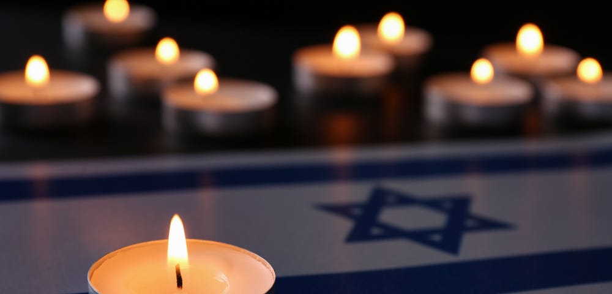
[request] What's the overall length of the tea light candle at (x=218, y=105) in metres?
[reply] 0.038 meters.
